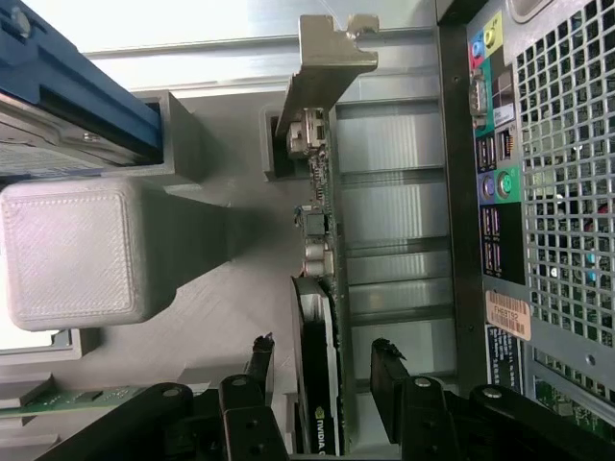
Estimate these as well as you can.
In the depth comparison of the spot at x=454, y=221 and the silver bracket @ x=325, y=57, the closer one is the silver bracket @ x=325, y=57.
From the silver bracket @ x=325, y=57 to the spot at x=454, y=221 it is 0.138 meters.
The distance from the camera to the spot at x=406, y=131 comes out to 0.214 meters.
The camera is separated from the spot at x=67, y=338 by 0.194 meters.
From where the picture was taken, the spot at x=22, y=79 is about 0.084 meters away.
